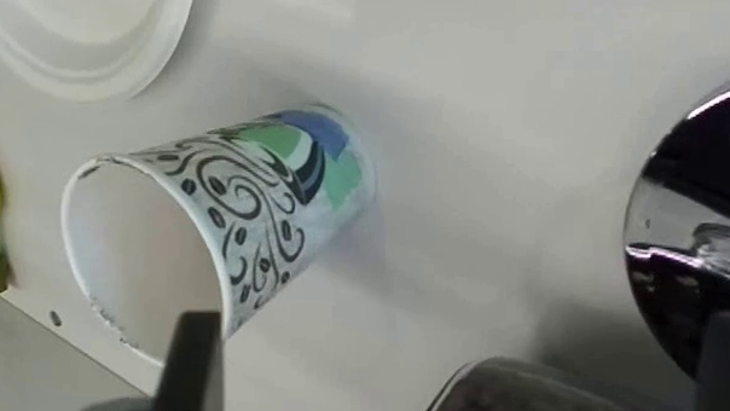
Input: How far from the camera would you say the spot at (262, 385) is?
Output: 486 mm
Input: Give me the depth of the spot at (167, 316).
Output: 348 mm
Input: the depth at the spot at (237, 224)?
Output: 308 mm
